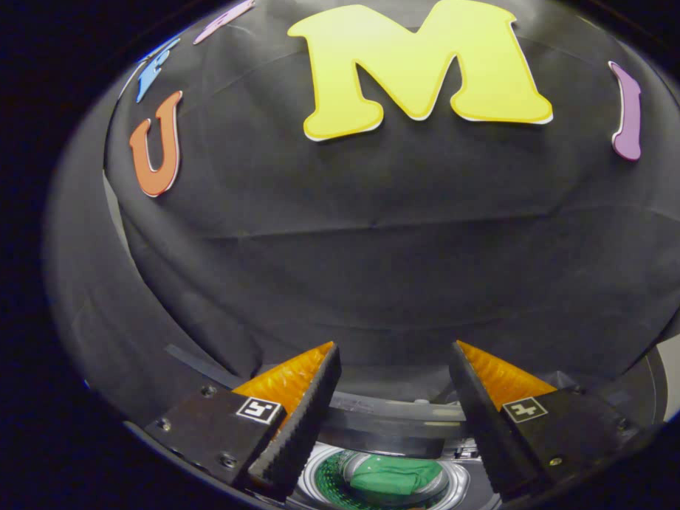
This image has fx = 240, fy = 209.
For the spot at (574, 142) and the spot at (294, 313), which is farther from the camera?
Answer: spot at (294, 313)
Which is nearer in depth, the black cloth wall at (399, 231) or the spot at (433, 174)?
Answer: spot at (433, 174)
How far back from the lens is the spot at (287, 269), in centimetres? Just the number.
Answer: 53.0
Estimate, in the real 3D scene, the distance from the spot at (433, 174) to the spot at (294, 313). Answer in centimetres. Just the number.
Answer: 51.7
the spot at (481, 99) or the spot at (249, 198) nearer to camera
Answer: spot at (481, 99)
The spot at (352, 230) and the black cloth wall at (399, 231): distance, in centimetres? Just the number.
Answer: 8.3
Estimate depth: the spot at (352, 230). Answer in centimetres. Just the number.
Answer: 42.3
